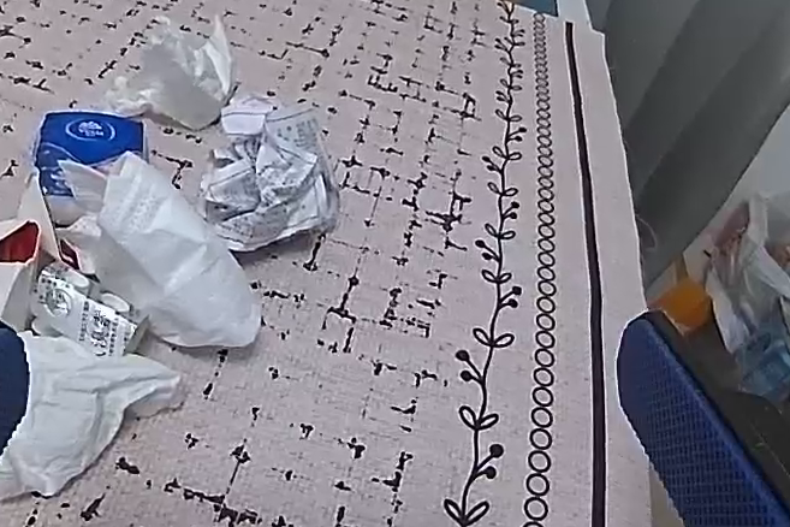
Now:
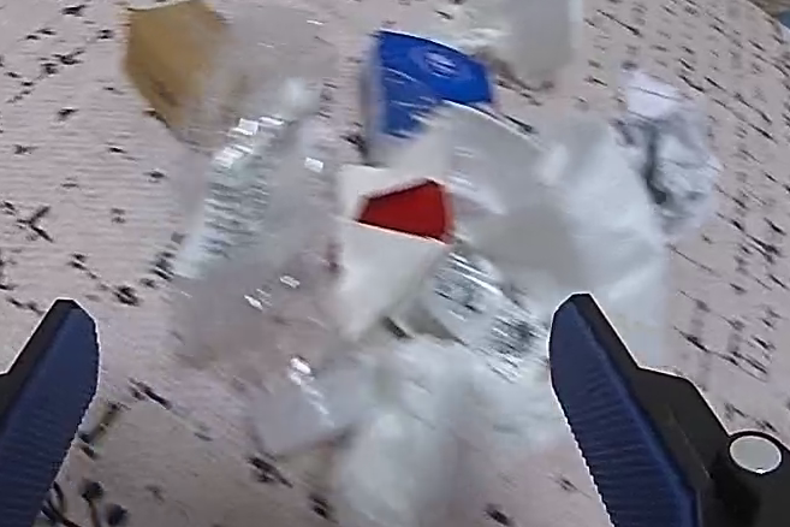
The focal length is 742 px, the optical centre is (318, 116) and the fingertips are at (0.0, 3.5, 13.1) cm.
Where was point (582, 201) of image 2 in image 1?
[120, 216]
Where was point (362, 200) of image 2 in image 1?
out of view
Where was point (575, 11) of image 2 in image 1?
[209, 59]
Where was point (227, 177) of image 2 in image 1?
out of view
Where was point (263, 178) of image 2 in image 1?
out of view
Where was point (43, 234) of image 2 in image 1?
out of view
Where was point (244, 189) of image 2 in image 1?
out of view
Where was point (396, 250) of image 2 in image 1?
[4, 275]
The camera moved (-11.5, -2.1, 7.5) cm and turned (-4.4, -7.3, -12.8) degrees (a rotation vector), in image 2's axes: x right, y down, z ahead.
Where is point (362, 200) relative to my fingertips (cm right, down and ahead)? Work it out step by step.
In image 1: out of view, so can't triangulate
Estimated depth ≈ 22.1 cm
Right of the camera = (x - centre x) × depth / focal length = (362 - 318) × 22.1 / 742 = 1.3 cm
Down from the camera = (y - centre y) × depth / focal length = (200 - 116) × 22.1 / 742 = 2.5 cm
Offset = (right, down, depth) - fingertips = (1.3, 2.5, 22.1) - (0.0, 3.5, 13.1) = (1.3, -1.0, 9.0) cm
Between the fingers? no
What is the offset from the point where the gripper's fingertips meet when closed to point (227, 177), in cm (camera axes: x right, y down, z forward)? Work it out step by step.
In image 1: out of view, so can't triangulate
Estimated depth ≈ 16.3 cm
Right of the camera = (x - centre x) × depth / focal length = (227 - 318) × 16.3 / 742 = -2.0 cm
Down from the camera = (y - centre y) × depth / focal length = (177 - 116) × 16.3 / 742 = 1.3 cm
Offset = (right, down, depth) - fingertips = (-2.0, 1.3, 16.3) - (0.0, 3.5, 13.1) = (-2.0, -2.2, 3.2) cm
Between the fingers? no
